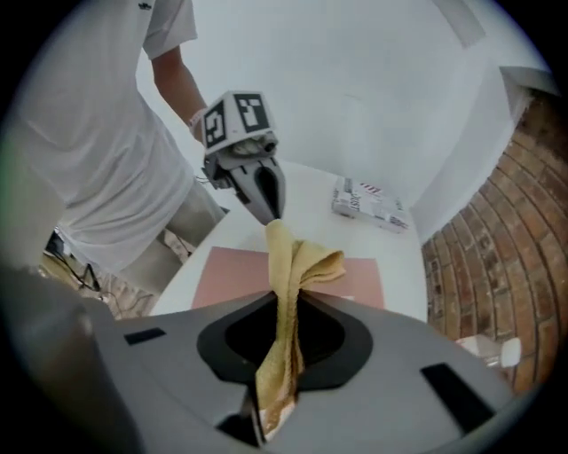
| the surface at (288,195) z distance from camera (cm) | 43.6 |
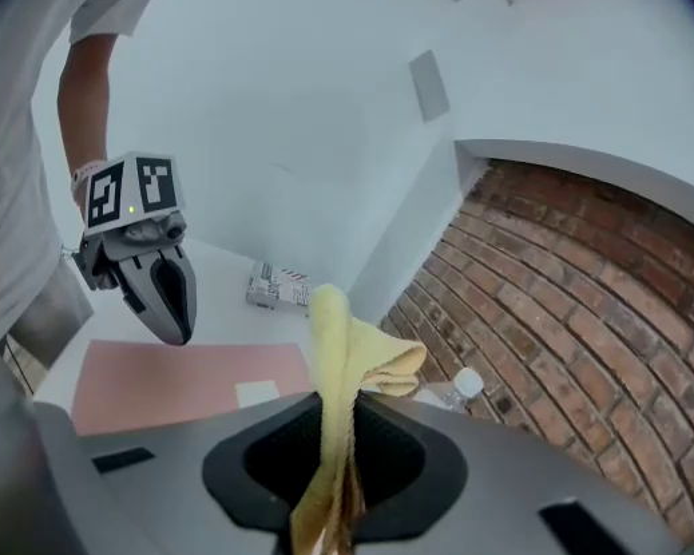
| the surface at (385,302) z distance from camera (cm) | 80.5 |
